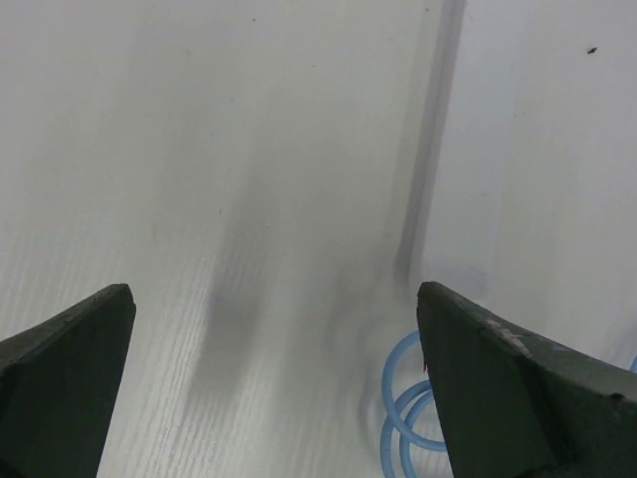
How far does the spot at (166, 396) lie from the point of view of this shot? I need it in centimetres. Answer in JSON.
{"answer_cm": 21.5}
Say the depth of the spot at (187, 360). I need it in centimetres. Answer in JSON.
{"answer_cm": 21.7}
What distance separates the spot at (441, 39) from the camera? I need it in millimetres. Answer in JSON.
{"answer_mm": 244}
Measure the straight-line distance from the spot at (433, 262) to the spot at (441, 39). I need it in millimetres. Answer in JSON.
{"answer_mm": 112}
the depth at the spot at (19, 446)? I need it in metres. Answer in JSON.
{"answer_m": 0.078}
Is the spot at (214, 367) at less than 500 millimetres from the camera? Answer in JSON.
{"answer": true}
